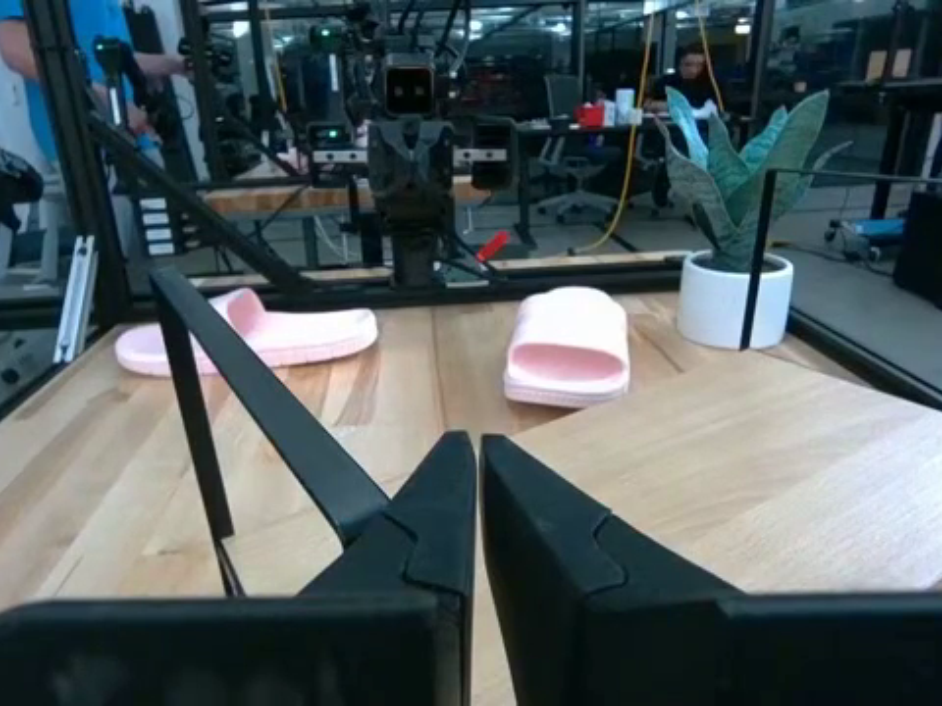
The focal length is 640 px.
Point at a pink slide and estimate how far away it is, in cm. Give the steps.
Pixel: (570, 342)
Opposite edges: (509, 347), (627, 347)
Apparent span = 627 - 509 = 118 px
Actual span ≈ 9.5 cm
Depth = focal length * actual span / apparent span = 640 * 9.5 / 118 = 51.5 cm
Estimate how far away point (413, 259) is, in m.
0.758
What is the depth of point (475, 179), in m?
0.603
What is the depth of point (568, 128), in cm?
445.0
